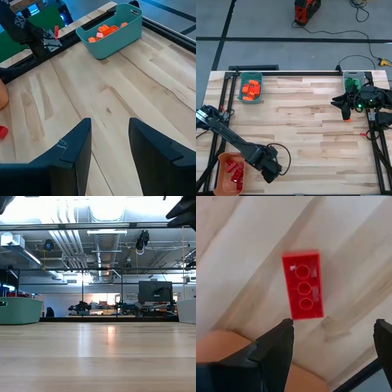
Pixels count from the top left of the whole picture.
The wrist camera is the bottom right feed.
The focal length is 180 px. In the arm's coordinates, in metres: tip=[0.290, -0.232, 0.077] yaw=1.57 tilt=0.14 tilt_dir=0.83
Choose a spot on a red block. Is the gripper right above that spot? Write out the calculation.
Red block: at (303, 285)
Spot straight below the gripper: (323, 289)
Gap right in the picture ~ -0.017 m
Gap up in the picture ~ 0.005 m
Picture right, in the arm's axes = (cos(yaw), sin(yaw)) = (cos(1.57), sin(1.57)) = (0.001, 1.000)
Picture up, in the arm's axes = (-sin(yaw), cos(yaw)) = (-1.000, 0.001)
Move = gap right * picture right + gap up * picture up = -0.017 * (0.001, 1.000) + 0.005 * (-1.000, 0.001) = (-0.005, -0.017) m
New position = tip + move = (0.290, -0.232) + (-0.005, -0.017) = (0.285, -0.249) m
Distance to move = sqrt((-0.005)**2 + (-0.017)**2) = 0.018 m
Lined up (within 0.02 m)? 0.018 < 0.02, so yes
